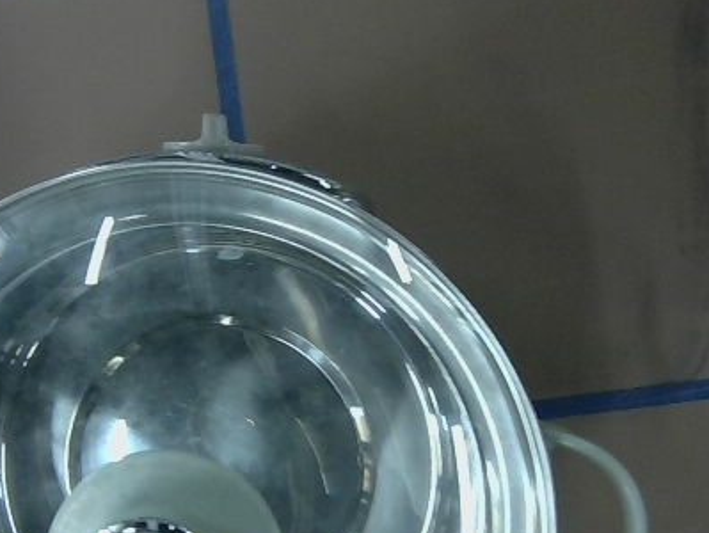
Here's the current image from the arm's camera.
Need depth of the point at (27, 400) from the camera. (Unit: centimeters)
About 32.3 cm.
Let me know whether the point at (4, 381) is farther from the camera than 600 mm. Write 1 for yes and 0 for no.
0
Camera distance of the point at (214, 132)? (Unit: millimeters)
About 388 mm.
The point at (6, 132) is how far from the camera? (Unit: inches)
About 15.5 in.
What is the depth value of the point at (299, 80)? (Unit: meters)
About 0.398 m.
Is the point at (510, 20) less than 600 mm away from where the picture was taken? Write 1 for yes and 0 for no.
1
